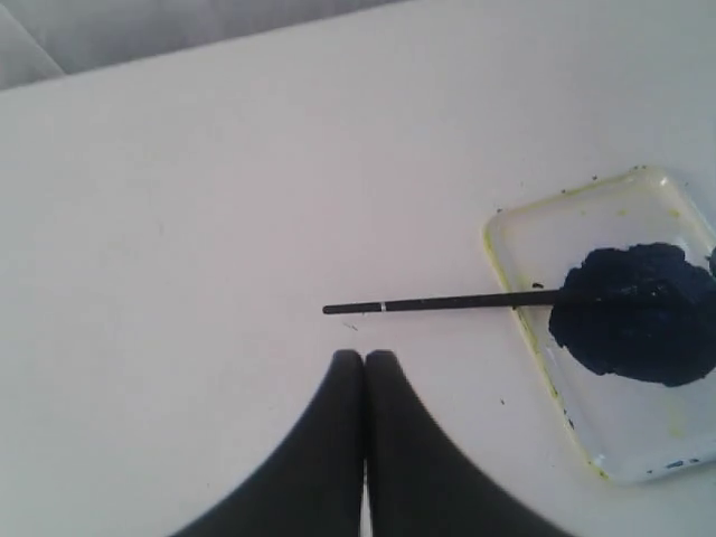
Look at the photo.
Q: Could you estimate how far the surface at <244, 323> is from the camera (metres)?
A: 0.546 metres
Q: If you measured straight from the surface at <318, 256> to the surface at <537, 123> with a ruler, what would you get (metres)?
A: 0.285 metres
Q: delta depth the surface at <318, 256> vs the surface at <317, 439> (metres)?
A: 0.490 metres
